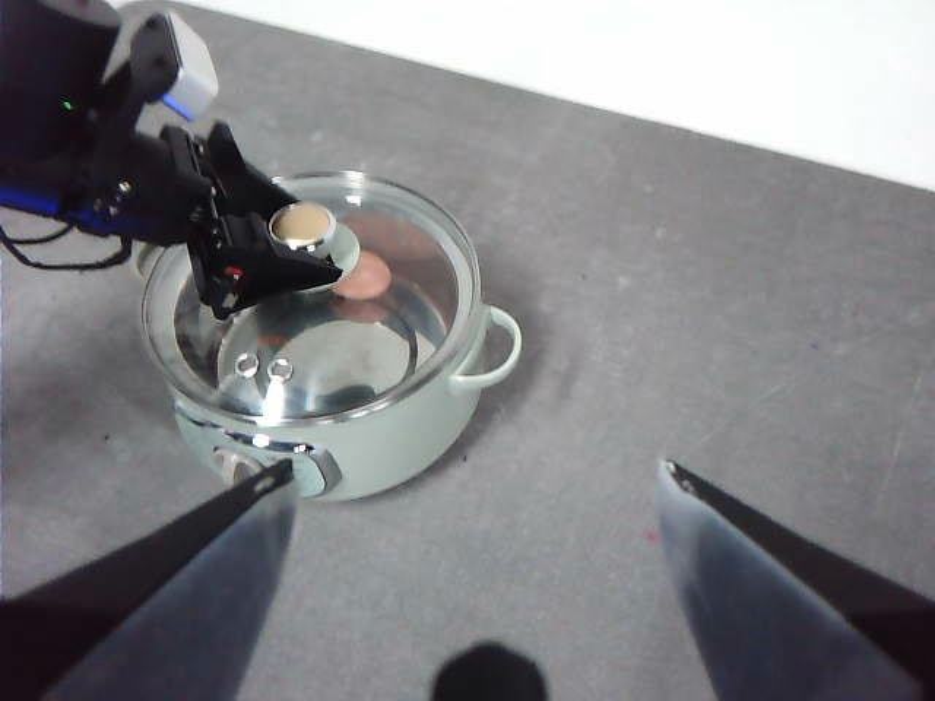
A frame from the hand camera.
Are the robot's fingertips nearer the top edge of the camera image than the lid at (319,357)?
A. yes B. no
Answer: B
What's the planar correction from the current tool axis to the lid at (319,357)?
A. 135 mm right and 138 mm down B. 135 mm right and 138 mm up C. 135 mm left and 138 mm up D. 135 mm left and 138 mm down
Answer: D
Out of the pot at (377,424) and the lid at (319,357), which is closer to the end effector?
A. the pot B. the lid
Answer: A
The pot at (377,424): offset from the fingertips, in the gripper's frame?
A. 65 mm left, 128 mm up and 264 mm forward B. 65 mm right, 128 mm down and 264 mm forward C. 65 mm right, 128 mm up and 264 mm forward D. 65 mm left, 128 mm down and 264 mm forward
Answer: D
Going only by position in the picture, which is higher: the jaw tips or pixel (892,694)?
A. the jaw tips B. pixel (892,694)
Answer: A
